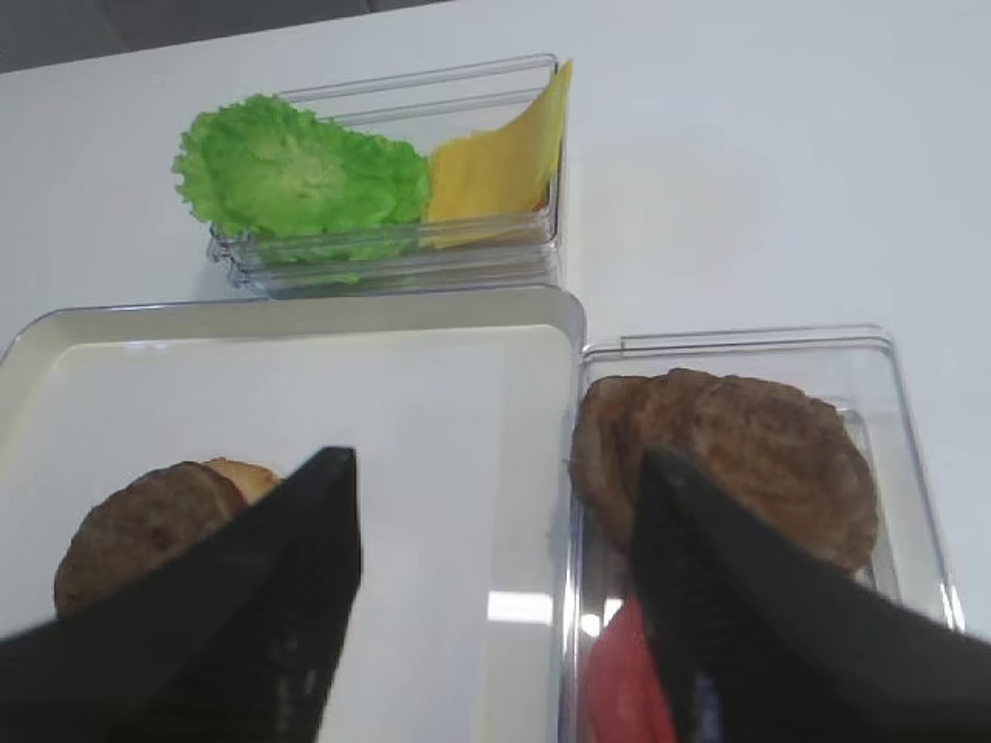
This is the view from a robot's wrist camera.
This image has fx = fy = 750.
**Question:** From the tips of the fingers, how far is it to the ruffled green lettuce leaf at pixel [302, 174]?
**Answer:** around 386mm

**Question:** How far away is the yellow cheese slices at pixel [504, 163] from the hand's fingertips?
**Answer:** around 351mm

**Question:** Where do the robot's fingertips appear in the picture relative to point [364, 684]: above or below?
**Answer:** above

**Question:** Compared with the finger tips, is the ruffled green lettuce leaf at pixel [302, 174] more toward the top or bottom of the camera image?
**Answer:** top

